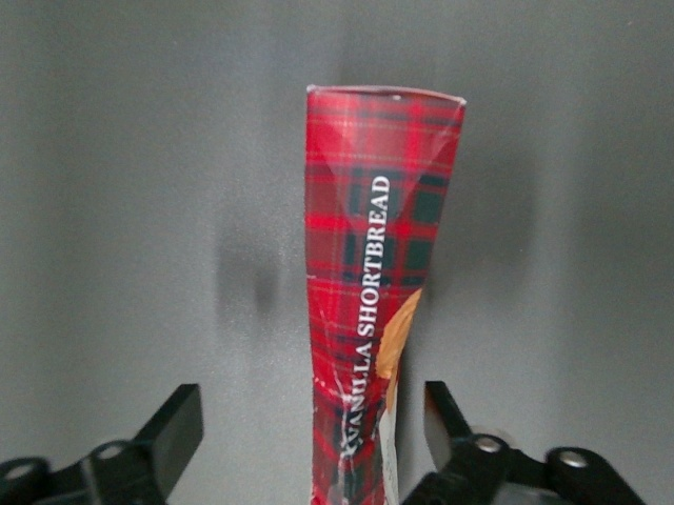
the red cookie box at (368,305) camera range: 10.2 cm
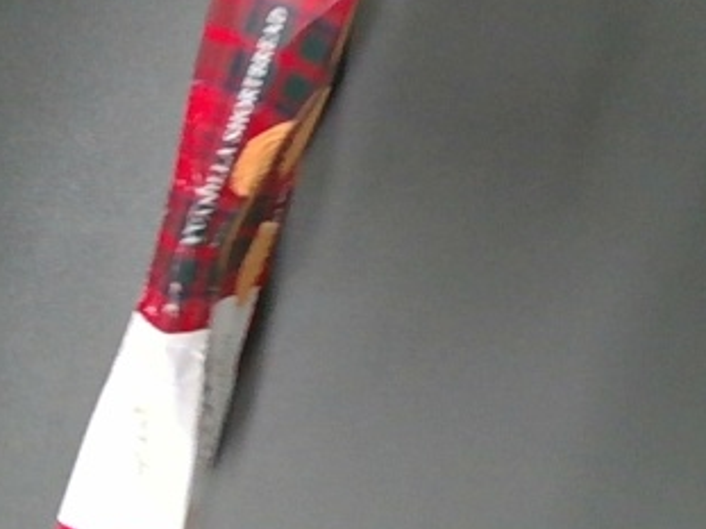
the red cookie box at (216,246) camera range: 25.8 cm
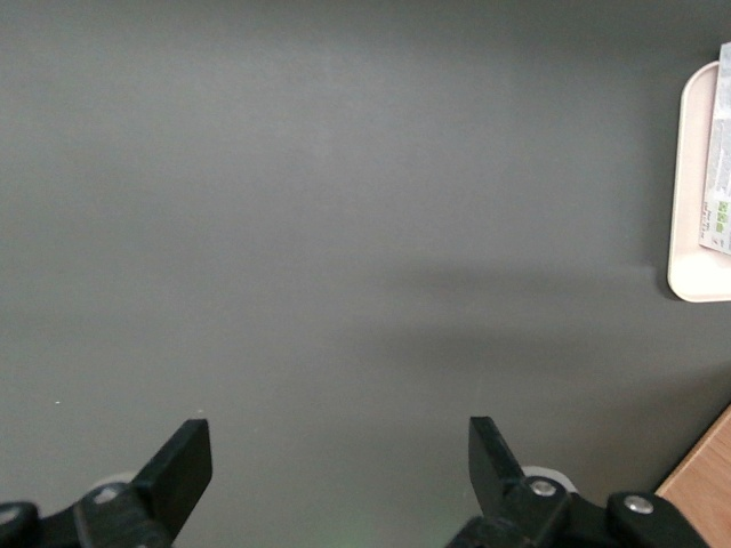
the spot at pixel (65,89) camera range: 51.9 cm
